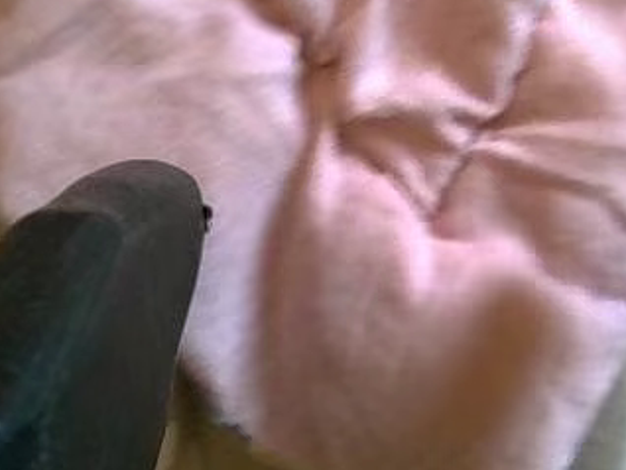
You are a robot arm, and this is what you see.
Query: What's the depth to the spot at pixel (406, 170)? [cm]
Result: 11.2
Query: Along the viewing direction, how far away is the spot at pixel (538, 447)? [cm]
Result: 10.3
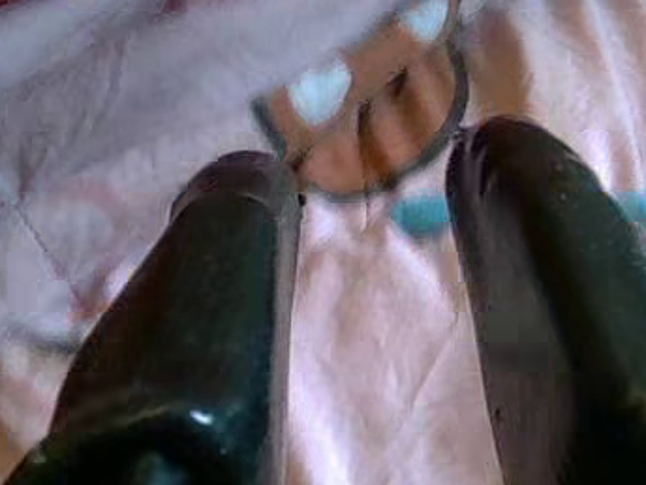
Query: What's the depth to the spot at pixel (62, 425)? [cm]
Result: 7.4
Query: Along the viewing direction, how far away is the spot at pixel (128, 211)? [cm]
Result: 37.9
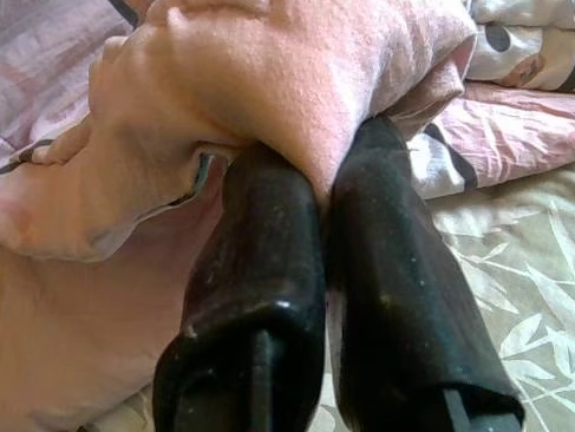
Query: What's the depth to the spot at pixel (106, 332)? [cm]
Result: 28.7
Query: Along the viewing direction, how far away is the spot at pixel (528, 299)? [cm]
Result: 31.1
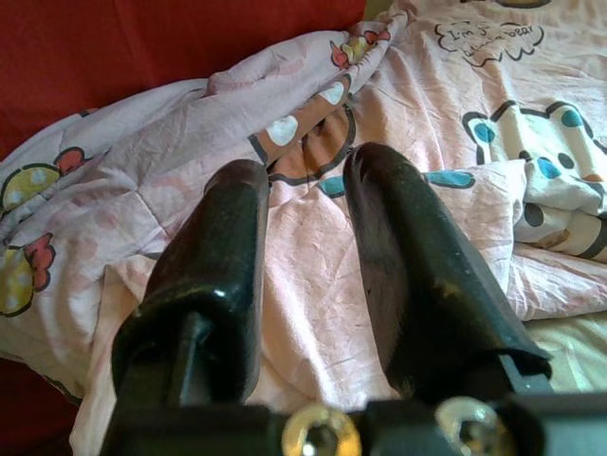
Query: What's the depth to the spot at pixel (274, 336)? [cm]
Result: 29.9
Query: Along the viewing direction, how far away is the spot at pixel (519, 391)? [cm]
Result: 6.3
